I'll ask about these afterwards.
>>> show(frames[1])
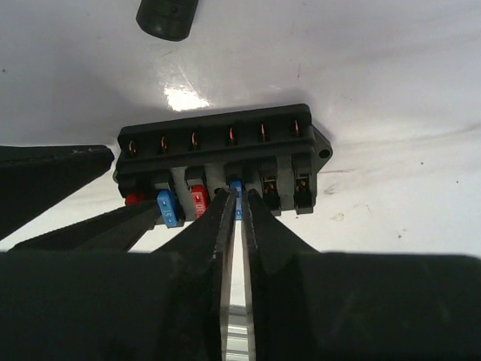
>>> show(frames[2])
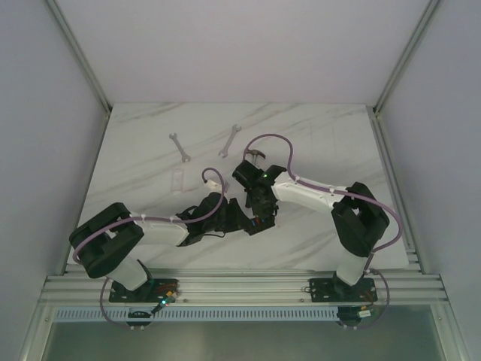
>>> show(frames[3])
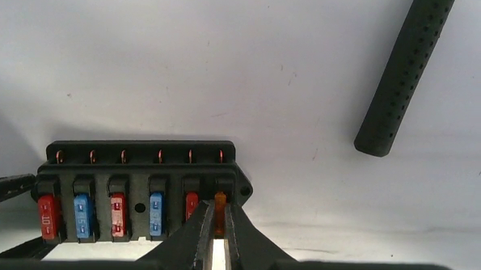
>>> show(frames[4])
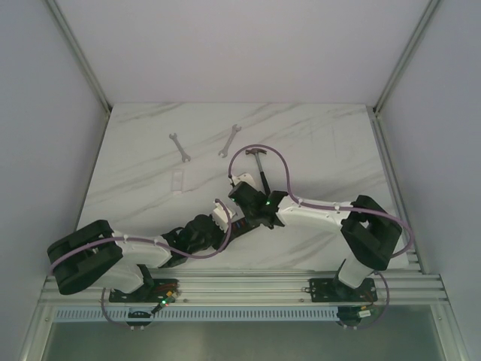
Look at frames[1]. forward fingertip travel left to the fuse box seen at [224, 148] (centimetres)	2.0
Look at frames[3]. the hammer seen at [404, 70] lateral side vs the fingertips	right
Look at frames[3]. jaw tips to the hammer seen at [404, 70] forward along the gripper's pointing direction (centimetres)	5.7
